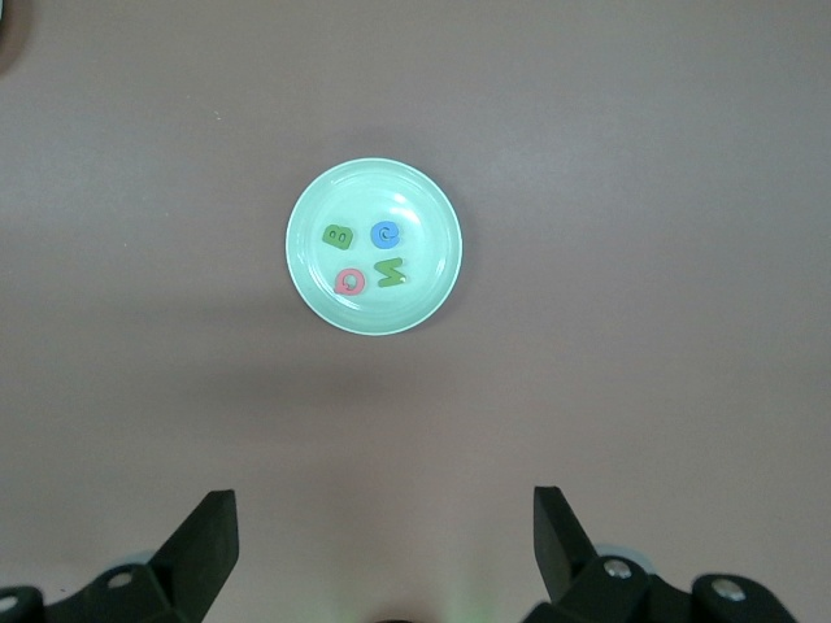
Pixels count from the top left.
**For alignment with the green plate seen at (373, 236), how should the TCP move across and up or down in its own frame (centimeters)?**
Left 3.7 cm and up 9.9 cm

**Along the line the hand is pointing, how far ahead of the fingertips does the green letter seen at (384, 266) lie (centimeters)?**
~43.5 cm

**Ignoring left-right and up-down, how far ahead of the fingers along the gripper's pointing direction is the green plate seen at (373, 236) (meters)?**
~0.433 m

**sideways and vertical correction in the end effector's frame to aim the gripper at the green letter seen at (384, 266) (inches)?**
Left 0.9 in and up 2.5 in

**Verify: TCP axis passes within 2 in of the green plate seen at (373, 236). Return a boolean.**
False

